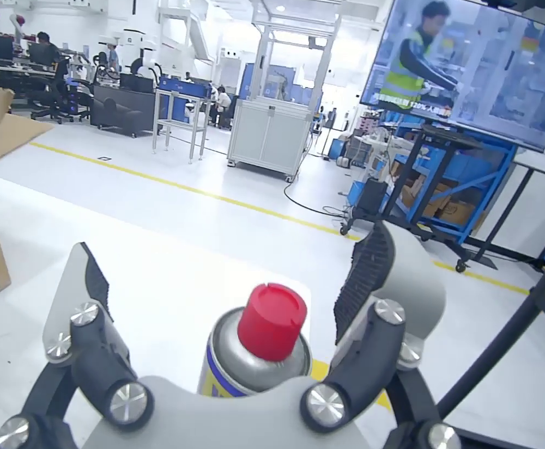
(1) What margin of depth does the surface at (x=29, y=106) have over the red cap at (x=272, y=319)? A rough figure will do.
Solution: About 3.2 m.
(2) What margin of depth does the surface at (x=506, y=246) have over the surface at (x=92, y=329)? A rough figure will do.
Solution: About 2.7 m.
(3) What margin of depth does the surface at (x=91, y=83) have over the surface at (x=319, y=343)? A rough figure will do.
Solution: About 2.5 m.
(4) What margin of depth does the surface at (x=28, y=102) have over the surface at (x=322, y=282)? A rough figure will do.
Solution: About 1.8 m.
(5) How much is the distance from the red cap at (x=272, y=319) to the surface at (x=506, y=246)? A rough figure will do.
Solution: About 3.5 m.
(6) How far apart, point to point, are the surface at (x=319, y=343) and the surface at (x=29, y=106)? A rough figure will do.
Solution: About 5.1 m.
